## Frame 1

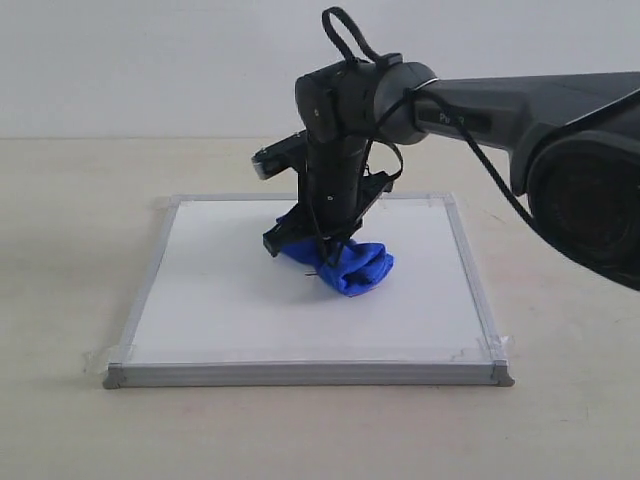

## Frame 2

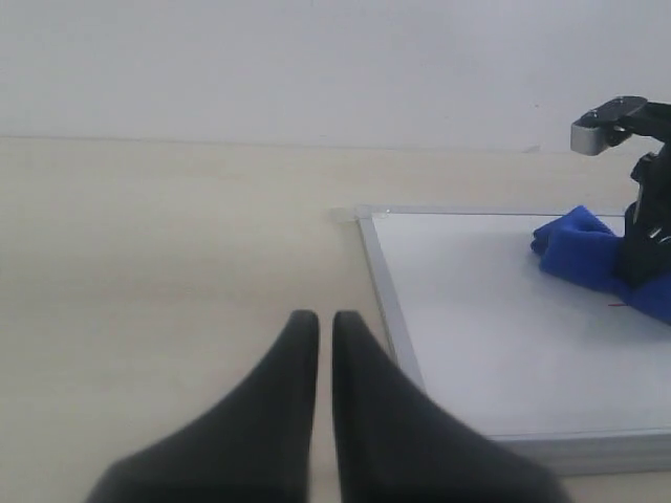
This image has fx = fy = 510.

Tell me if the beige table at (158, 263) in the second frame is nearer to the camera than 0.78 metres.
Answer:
Yes.
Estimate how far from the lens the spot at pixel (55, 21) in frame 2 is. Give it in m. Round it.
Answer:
0.57
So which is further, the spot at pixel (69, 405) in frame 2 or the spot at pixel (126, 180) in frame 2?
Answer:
spot at pixel (126, 180) in frame 2
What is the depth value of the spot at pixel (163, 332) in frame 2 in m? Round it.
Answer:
0.38
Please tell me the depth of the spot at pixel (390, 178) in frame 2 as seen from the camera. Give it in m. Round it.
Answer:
0.62
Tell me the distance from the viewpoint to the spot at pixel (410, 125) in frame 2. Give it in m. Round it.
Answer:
0.69
